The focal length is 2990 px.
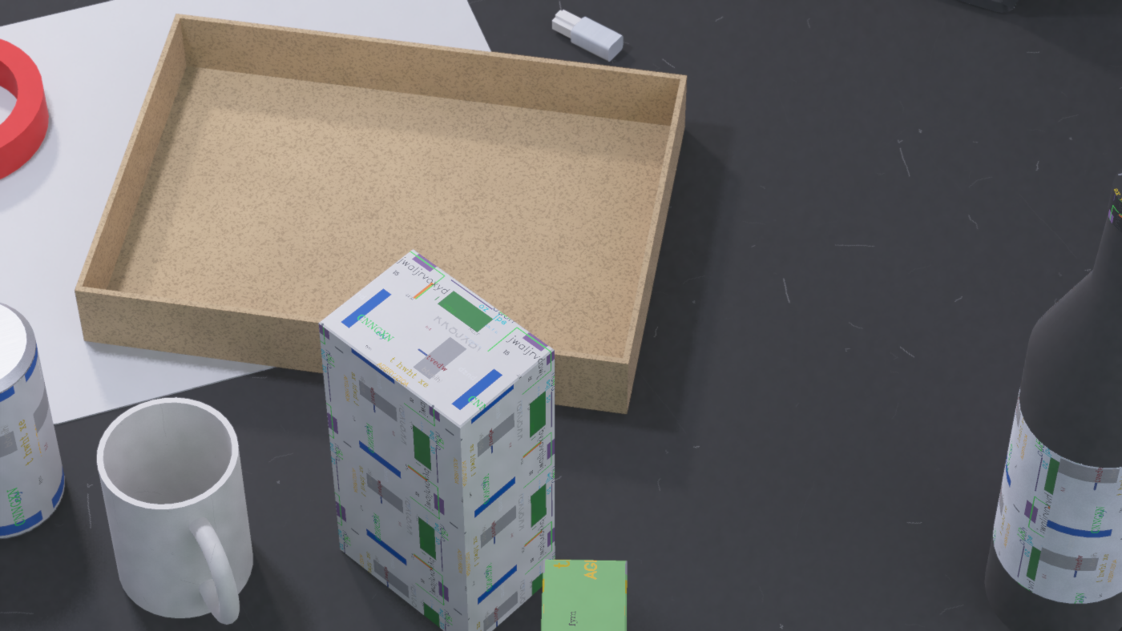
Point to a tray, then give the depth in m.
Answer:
[373, 174], 1.705 m

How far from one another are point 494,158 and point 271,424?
224 millimetres

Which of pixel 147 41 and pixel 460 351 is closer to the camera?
pixel 460 351

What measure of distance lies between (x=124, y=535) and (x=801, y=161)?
47.4cm

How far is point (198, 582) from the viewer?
1.492 metres

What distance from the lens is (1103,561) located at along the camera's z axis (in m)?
1.445

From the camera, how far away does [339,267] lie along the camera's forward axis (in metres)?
1.660

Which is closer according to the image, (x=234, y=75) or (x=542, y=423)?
(x=542, y=423)

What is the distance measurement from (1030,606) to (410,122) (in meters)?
0.480

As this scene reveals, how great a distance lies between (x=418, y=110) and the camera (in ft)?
5.703

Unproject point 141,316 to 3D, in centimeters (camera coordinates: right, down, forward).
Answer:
(-22.5, 0.1, 160.4)

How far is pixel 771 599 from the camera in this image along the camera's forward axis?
1520mm

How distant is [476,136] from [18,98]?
0.867 feet

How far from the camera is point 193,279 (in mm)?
1654

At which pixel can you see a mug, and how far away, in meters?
(187, 536), 1.462 meters

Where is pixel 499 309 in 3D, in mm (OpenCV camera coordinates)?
(-34, -3, 1640)

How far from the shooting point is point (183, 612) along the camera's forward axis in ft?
4.952

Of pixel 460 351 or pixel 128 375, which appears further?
pixel 128 375

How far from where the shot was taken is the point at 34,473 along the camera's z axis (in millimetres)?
1516
